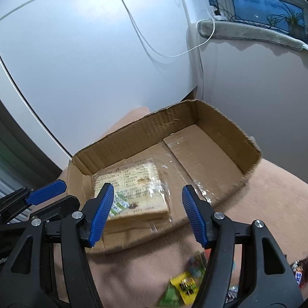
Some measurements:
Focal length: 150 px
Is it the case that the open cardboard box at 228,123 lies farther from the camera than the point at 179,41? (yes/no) No
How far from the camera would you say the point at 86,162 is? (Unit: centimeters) Roughly 24.9 cm from the viewpoint.
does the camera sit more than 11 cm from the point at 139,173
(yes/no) Yes
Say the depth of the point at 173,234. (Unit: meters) Looks like 0.179 m.
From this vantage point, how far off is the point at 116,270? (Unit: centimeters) Somewhere near 15.4 cm.
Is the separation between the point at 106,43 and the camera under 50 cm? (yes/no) Yes
